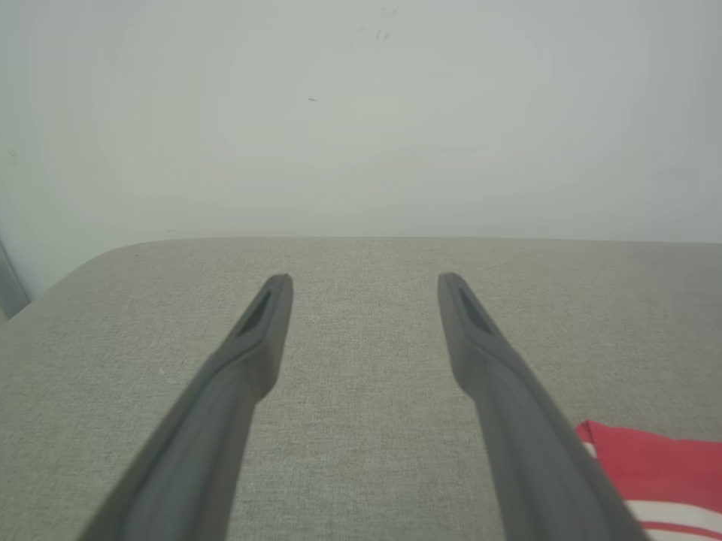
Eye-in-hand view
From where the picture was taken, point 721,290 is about 14.7 inches away.
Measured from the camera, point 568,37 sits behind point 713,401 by 10.3 inches.
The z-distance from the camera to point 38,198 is 26.5 inches.
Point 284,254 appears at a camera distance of 18.1 inches.
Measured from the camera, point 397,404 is 10.2 inches away.
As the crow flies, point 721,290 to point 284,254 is 19.6 inches.
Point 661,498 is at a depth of 7.5 inches.
